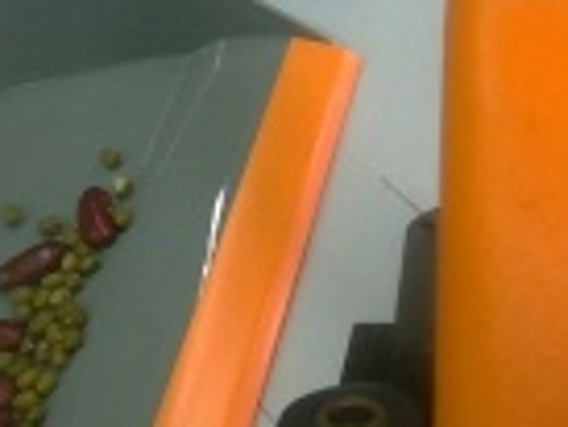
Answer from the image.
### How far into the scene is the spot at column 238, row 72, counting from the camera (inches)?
9.2 in

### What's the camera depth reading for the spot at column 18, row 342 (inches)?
8.3 in

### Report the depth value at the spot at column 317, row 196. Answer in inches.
8.1 in

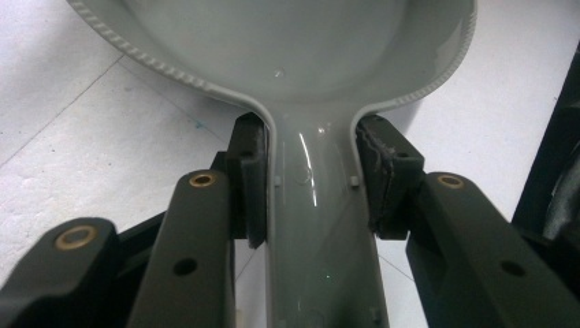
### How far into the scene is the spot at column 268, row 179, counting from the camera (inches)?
3.5 in

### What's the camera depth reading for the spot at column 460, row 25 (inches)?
4.9 in

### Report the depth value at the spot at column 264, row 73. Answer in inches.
5.1 in

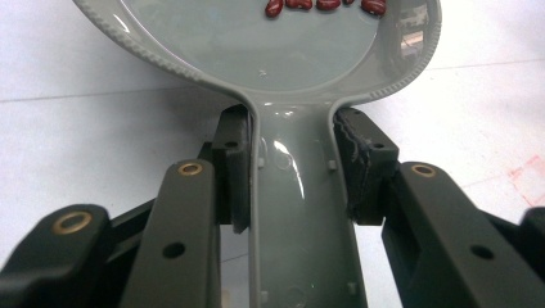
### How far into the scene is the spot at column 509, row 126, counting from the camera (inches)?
8.4 in

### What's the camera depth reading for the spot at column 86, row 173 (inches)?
4.8 in

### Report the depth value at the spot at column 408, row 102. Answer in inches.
7.6 in

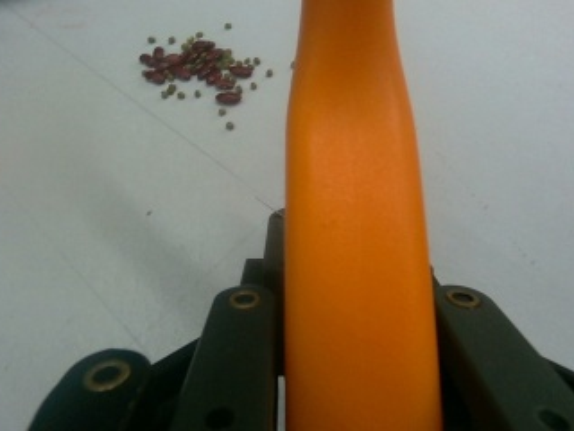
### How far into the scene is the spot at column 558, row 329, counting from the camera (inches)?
6.5 in

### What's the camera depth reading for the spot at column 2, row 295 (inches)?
7.4 in

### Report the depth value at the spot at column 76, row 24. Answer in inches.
12.2 in

